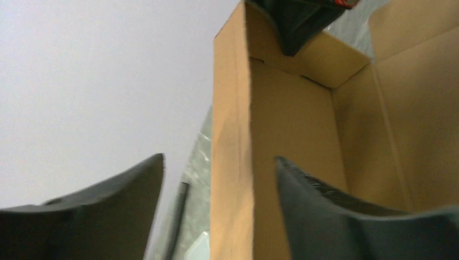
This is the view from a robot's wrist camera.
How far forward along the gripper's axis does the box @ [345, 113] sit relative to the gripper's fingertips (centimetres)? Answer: 12.6cm along the approach axis.
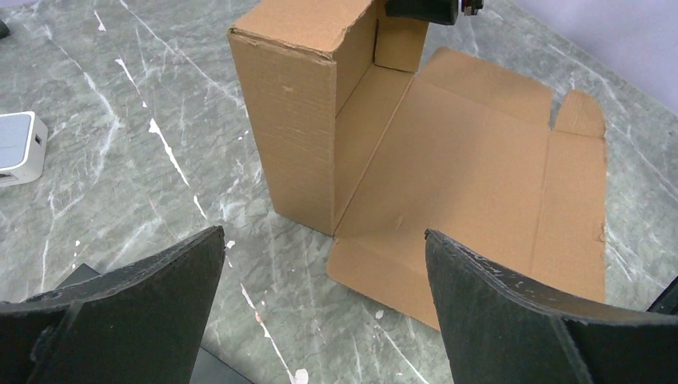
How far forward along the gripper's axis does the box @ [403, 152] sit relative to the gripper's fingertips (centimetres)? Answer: 19.8cm along the approach axis.
